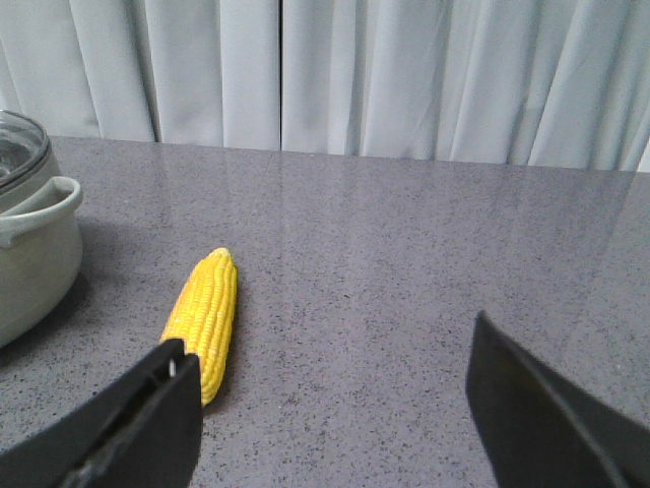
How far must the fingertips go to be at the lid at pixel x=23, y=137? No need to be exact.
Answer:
roughly 44 centimeters
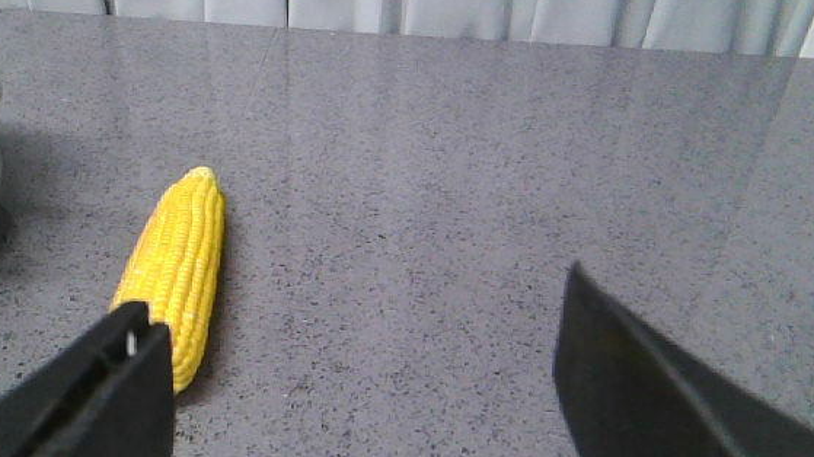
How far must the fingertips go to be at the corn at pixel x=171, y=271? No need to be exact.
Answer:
roughly 28 centimeters
